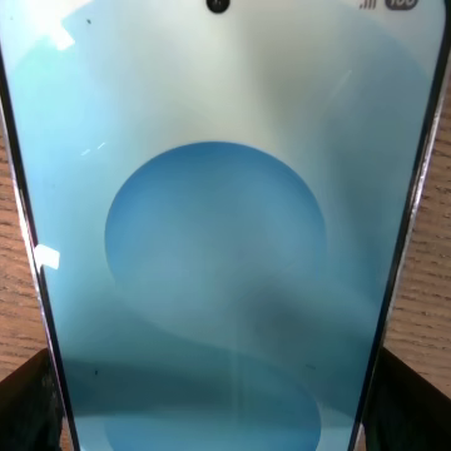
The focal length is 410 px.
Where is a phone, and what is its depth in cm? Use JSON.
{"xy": [219, 120], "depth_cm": 6.2}
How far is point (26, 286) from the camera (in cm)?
8.8
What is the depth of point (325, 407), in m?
0.088
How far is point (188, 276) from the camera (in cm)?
7.3
